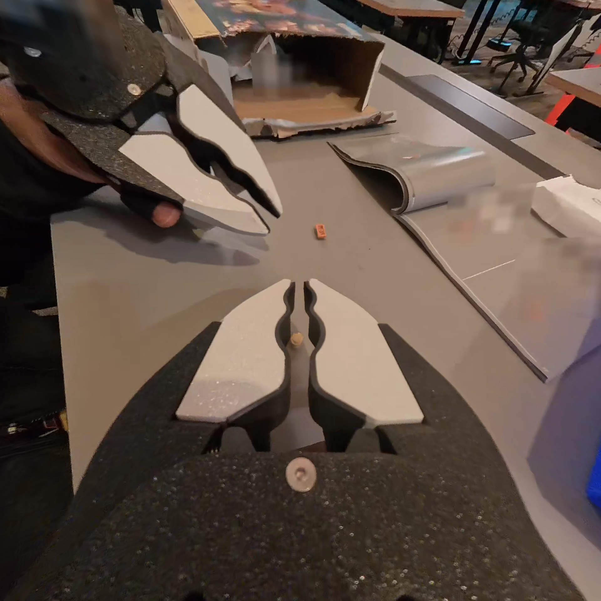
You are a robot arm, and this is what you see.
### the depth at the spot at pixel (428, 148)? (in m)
About 0.32 metres.

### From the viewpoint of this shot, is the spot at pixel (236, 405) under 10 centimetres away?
yes

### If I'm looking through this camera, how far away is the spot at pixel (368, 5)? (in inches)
Looks like 73 inches.

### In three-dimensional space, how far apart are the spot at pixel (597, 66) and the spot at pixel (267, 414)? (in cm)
My estimate is 366 centimetres.

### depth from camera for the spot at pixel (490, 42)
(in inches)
The spot at pixel (490, 42) sits about 154 inches away.

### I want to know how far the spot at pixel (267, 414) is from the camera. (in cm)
Looks like 7 centimetres.

